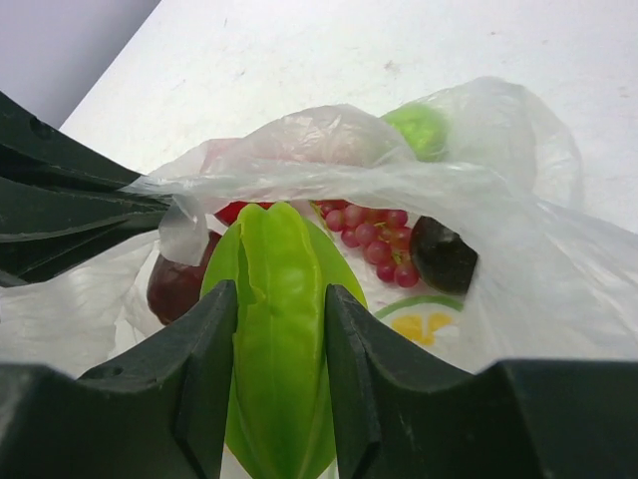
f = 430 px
Q1. Which object lies further away from the lens, the surface at <18, 409> or the dark maroon fruit at <443, 254>?
A1. dark maroon fruit at <443, 254>

Q2. What distance separates the lime-green star fruit at <280, 259> from the camera? In inches, please.
A2. 5.5

Q3. Less than 7 inches between the lens and the surface at <179, 350>? Return a boolean.
A3. True

Q4. How far does the camera sit from the surface at <271, 324>? In inches, please.
A4. 5.0

Q5. Tell me how far into the scene the surface at <452, 83> sits, measured from the camera. In inches, please.
A5. 16.5

Q6. Depth of the surface at <331, 315> from the viewer? In inches, please.
A6. 4.9

